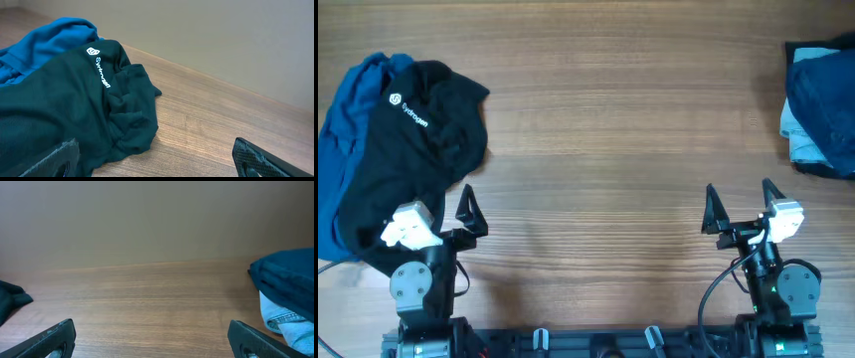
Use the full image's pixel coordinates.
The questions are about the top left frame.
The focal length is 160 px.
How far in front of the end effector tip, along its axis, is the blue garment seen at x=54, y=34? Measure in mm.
251 mm
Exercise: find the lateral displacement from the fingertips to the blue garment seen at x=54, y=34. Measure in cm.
left: 20.0 cm
